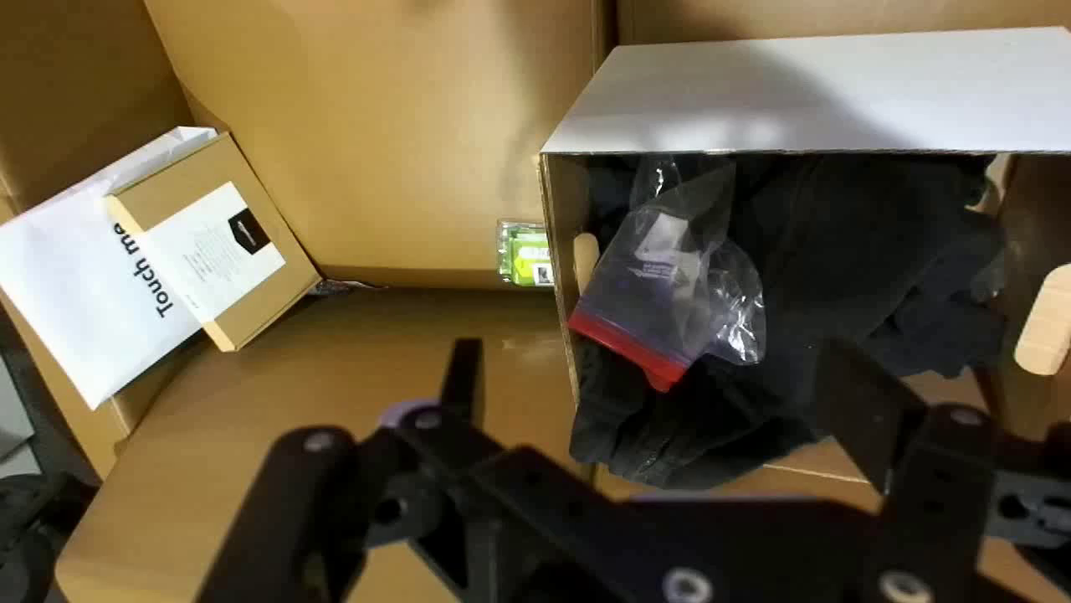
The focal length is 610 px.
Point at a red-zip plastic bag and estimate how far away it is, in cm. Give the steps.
Position in the image: (653, 280)
Edge pixels: (642, 204), (682, 377)
Size in the image = √((682 − 642)² + (377 − 204)²) = 178 px
Physical size ≈ 13.2 cm
Distance from the camera = focal length × physical size ÷ size in the image = 610 × 13.2 ÷ 178 = 45.2 cm
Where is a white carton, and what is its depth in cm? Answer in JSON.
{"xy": [803, 95], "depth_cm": 47.1}
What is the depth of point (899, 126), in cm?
40.5
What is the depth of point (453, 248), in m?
0.819
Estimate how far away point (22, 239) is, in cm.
62.5
